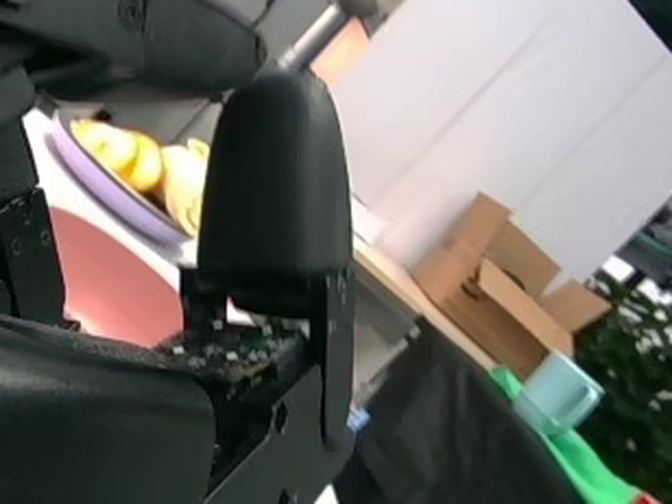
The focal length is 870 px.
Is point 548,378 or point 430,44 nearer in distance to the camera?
point 548,378

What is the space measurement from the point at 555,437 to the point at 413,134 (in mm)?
1198

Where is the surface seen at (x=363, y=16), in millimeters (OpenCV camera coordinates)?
(72, -646, 2348)

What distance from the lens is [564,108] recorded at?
2262 mm

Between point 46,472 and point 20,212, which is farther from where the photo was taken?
point 20,212

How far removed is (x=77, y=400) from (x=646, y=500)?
953 millimetres

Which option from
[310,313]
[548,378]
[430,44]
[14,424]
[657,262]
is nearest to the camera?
[14,424]

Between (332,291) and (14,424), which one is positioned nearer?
(14,424)

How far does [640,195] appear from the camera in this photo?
7.911 feet

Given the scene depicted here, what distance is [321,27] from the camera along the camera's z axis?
230.5 centimetres

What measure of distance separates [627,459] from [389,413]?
2.872 m

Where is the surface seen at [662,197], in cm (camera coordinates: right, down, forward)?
(87.4, -15.1, 243.4)

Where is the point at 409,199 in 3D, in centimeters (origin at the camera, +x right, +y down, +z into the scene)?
(17.8, -13.3, 219.5)

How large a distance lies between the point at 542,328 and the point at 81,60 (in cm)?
209.1

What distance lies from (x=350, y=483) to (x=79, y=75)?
1048 mm

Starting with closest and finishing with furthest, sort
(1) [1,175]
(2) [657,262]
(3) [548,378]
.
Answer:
(1) [1,175] → (3) [548,378] → (2) [657,262]

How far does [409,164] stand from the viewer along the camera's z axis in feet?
7.123

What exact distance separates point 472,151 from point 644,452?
2009mm

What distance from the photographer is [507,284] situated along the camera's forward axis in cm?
208.8

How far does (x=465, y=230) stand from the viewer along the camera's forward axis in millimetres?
2175

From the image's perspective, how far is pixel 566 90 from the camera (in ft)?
7.379

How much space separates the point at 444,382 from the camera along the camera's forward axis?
112.4 centimetres

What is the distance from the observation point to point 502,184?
226.9 cm
